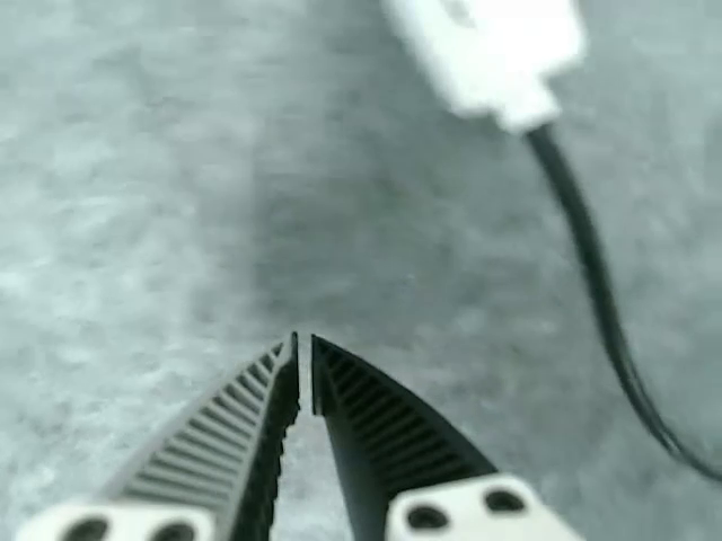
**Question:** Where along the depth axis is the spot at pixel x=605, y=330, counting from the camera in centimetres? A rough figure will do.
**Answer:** about 13 centimetres

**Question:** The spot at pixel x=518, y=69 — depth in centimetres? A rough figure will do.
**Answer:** about 10 centimetres

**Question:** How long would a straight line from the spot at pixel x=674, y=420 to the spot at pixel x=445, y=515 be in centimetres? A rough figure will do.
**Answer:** about 9 centimetres

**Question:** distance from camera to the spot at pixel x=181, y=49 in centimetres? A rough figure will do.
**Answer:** about 13 centimetres

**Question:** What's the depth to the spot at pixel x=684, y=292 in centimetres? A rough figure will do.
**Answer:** about 13 centimetres

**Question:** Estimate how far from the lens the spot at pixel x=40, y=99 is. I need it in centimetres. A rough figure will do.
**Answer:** about 13 centimetres

